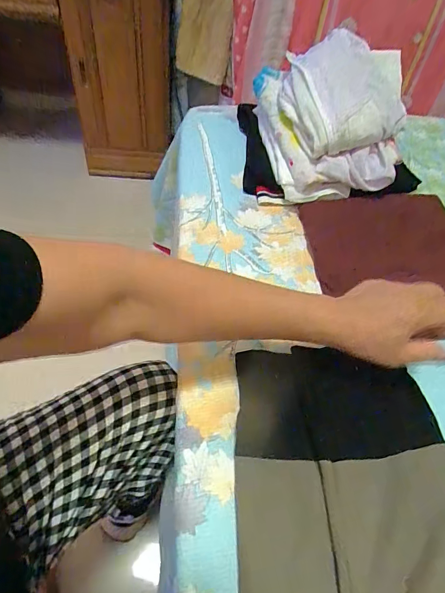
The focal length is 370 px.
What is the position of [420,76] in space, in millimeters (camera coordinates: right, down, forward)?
(651, -725, 1228)

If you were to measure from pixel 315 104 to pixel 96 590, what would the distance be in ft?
2.971

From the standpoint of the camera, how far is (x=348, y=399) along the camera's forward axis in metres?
0.388

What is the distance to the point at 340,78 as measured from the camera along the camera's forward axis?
536 millimetres

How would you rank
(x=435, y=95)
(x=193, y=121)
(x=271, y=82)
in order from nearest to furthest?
(x=271, y=82) < (x=193, y=121) < (x=435, y=95)

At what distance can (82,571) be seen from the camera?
70.3cm

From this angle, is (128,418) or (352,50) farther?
(352,50)

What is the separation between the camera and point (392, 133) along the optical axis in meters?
0.543

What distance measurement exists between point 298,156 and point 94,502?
520 mm

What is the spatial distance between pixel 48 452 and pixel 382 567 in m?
0.333

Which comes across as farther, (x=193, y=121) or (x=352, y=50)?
(x=193, y=121)

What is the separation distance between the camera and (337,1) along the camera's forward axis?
107.5 cm

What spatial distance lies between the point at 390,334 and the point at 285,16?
1.314 m

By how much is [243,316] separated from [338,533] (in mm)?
197

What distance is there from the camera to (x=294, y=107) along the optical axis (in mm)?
555

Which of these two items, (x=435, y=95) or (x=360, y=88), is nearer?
(x=360, y=88)

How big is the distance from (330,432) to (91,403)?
261mm

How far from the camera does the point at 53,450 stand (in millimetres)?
400

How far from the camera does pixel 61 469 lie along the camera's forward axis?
1.307 ft

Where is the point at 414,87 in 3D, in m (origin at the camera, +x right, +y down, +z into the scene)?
(0.642, -0.701, 1.250)

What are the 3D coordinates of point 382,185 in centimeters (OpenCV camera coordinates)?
(23.3, -16.2, 54.3)

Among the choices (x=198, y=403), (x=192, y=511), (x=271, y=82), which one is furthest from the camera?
(x=271, y=82)

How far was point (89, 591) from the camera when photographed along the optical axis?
686 mm
